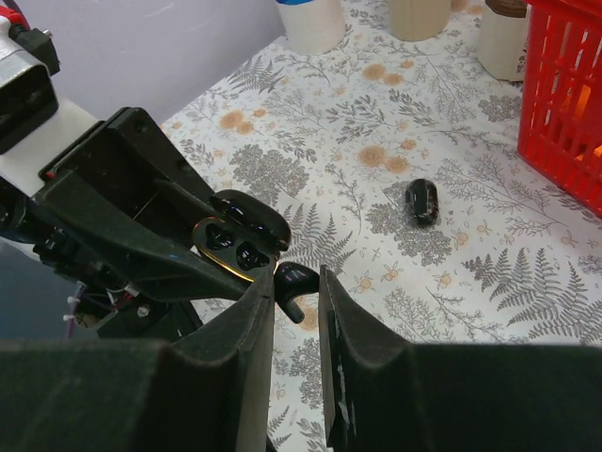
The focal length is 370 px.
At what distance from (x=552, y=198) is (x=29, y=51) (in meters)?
0.512

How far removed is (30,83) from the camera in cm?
17.1

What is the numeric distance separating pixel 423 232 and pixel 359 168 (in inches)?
5.44

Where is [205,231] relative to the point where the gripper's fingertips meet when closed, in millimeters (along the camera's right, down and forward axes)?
(-54, -19, 63)

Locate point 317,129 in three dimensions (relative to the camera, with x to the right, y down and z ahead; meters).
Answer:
(0.026, -0.164, 0.604)

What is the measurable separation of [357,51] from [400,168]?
280 mm

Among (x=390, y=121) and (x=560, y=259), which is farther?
(x=390, y=121)

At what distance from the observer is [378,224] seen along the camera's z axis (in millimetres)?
492

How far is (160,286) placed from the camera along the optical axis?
0.766ft

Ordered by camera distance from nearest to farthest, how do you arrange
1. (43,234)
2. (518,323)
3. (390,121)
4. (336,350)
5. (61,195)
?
(336,350)
(61,195)
(43,234)
(518,323)
(390,121)

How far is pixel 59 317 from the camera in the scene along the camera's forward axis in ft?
1.869

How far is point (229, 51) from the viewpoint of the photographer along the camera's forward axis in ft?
2.528

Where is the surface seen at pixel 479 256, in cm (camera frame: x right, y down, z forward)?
(21.0, 3.1, 43.5)

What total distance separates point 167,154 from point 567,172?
0.427 m

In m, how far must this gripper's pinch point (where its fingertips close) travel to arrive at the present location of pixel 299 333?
0.321

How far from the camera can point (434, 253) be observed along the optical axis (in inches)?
17.80

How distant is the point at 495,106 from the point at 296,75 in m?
0.345

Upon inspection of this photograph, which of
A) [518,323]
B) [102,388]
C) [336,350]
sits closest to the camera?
[102,388]

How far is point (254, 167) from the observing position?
603 millimetres

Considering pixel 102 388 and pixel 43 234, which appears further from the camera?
pixel 43 234

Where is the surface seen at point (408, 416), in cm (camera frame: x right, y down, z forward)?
(1.2, 2.1, 4.1)

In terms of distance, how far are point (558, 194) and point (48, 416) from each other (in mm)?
534

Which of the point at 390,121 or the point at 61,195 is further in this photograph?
the point at 390,121

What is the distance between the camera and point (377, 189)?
518mm

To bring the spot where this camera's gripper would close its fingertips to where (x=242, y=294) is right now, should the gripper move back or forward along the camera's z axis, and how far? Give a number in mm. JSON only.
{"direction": "forward", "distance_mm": 58}

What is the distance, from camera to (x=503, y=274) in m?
0.418

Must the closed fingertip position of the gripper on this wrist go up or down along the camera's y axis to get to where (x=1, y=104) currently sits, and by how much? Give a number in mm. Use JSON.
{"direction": "up", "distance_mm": 75}
